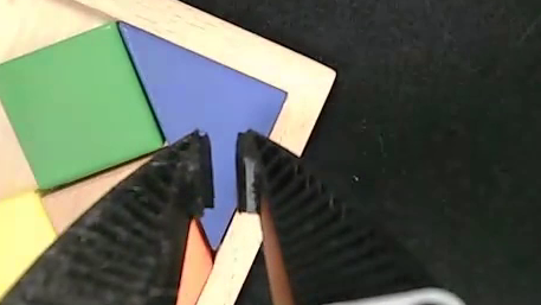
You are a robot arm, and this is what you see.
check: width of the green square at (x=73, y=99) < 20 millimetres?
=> No
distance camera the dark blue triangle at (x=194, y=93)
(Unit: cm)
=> 14.7 centimetres
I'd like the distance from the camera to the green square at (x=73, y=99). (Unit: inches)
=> 5.6 inches
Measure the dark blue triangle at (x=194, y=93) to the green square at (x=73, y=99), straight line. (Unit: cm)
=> 3.2 centimetres
